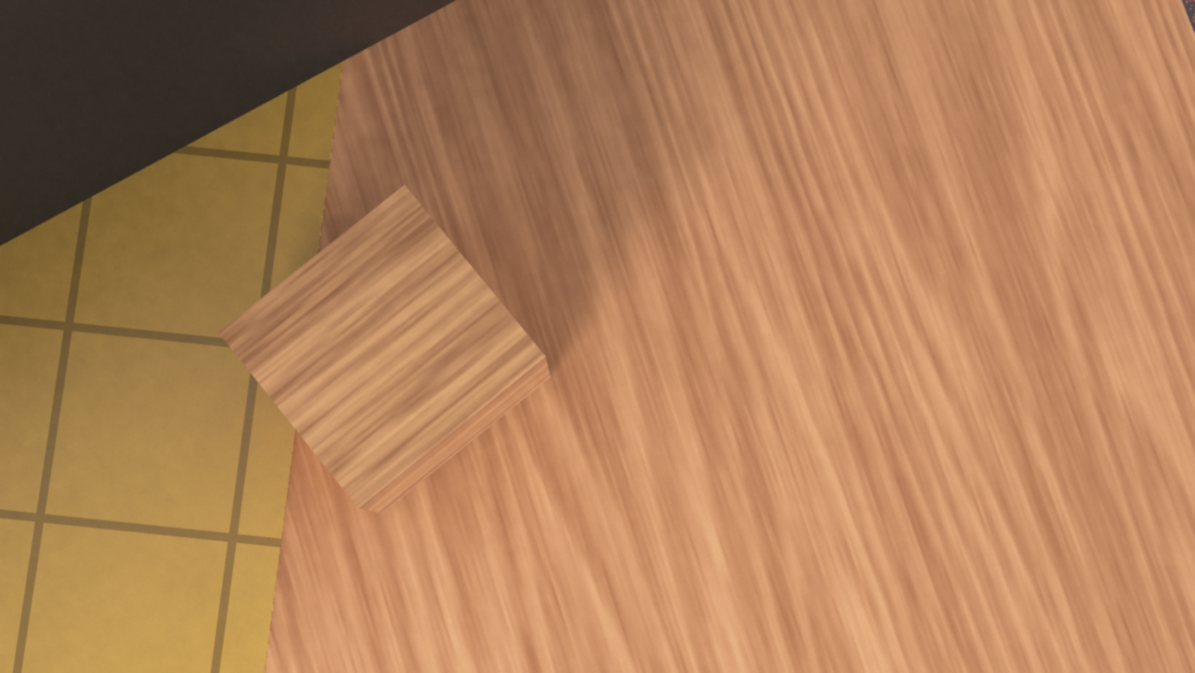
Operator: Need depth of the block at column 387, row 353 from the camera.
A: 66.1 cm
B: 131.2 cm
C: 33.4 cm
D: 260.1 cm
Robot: C
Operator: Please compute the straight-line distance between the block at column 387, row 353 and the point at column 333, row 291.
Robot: 1.7 cm
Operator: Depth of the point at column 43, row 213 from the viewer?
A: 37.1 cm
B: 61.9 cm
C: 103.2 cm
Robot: A
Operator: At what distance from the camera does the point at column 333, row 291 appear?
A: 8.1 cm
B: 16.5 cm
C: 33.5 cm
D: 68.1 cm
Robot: C
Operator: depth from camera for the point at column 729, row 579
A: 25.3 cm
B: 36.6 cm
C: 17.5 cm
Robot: B
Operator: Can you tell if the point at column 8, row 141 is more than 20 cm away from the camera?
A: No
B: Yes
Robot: B
